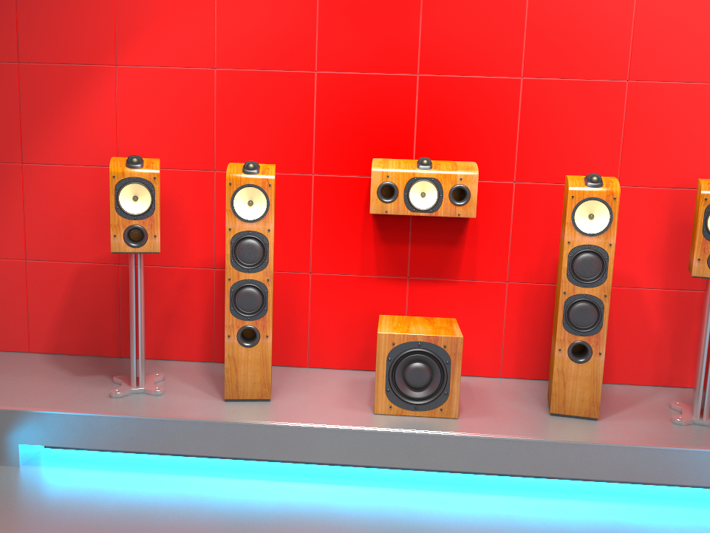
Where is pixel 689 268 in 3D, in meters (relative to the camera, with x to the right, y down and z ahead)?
(1.46, 0.01, 2.86)

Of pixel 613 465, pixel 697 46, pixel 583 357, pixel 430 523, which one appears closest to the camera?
pixel 430 523

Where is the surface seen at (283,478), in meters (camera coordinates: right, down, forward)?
(-0.30, 0.88, 2.72)

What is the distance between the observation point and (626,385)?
3.32m

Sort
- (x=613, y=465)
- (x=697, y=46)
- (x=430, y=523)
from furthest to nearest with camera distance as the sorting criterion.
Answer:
(x=697, y=46) → (x=613, y=465) → (x=430, y=523)

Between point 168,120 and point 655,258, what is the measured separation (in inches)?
99.3

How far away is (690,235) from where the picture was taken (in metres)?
3.21

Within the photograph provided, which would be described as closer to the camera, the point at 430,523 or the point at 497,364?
the point at 430,523

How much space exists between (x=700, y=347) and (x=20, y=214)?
3.34 meters

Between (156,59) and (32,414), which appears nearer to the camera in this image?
(32,414)

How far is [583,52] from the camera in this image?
10.2ft

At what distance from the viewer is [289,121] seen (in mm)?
3254

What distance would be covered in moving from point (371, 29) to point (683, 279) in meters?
1.97

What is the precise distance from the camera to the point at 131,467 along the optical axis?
2774 millimetres

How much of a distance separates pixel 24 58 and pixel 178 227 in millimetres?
1130

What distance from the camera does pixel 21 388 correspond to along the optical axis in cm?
296

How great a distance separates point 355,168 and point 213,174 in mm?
722

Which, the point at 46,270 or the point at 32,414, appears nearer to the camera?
the point at 32,414

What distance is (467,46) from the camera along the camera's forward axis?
10.3 ft

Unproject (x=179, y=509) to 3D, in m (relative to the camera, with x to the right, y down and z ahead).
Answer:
(-0.66, 0.91, 2.45)

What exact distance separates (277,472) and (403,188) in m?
1.38

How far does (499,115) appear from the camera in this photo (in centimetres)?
319

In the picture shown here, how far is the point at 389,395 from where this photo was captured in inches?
110
